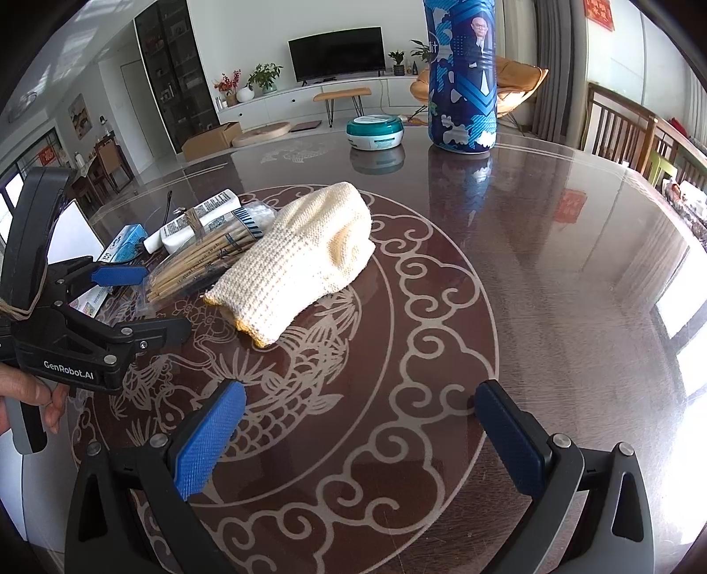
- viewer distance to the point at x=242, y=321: 0.119 metres
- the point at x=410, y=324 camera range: 0.143 metres
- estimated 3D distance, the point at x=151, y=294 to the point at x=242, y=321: 0.129 metres
